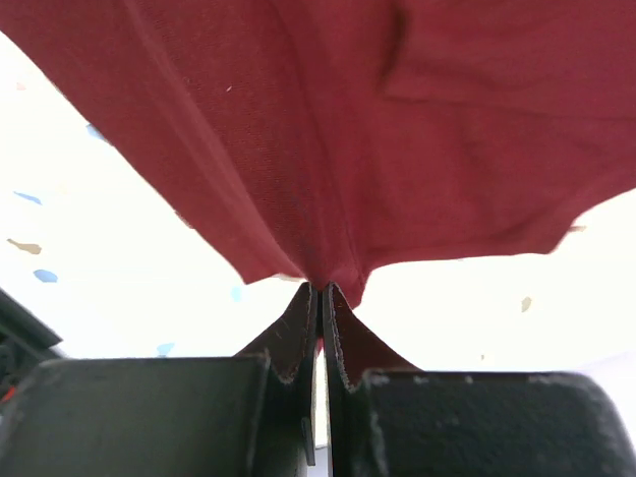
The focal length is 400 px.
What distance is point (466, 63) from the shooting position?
185 millimetres

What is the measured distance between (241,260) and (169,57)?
0.381ft

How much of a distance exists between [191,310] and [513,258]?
0.213m

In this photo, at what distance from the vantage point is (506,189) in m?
0.226

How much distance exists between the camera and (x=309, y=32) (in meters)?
0.167

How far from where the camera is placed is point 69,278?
244 mm

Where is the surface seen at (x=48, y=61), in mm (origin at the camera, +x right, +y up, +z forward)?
(-114, 75, 170)

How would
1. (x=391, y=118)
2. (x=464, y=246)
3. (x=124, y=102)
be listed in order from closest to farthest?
1. (x=124, y=102)
2. (x=391, y=118)
3. (x=464, y=246)

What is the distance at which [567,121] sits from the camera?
0.680ft

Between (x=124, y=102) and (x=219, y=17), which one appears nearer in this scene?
(x=219, y=17)

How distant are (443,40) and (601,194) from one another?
0.139 m

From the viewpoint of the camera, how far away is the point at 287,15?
0.531ft

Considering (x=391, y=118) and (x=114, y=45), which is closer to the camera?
(x=114, y=45)

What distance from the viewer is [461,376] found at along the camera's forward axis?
0.033 metres

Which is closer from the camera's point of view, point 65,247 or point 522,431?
point 522,431

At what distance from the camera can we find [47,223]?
8.80 inches

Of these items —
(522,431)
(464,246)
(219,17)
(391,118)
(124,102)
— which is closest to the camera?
(522,431)

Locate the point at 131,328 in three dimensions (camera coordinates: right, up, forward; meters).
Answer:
(-0.125, -0.060, 0.269)

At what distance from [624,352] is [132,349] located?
0.381 metres

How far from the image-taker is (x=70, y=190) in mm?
214

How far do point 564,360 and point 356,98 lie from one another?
0.277 m

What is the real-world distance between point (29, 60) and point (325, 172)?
0.466 ft

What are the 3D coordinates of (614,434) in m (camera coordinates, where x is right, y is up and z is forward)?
(0.023, -0.015, 0.030)
